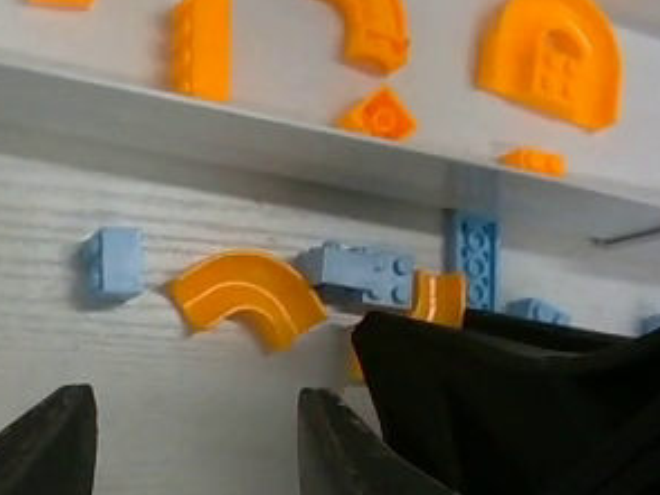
What's the actual width across the small blue lego located at (110, 254) (mm)? No need to be exact.
Around 15 mm
Please tell me the depth of the small blue lego located at (110, 254) as seen from the camera. Report lengths in mm. No need to be exact.
Around 208 mm
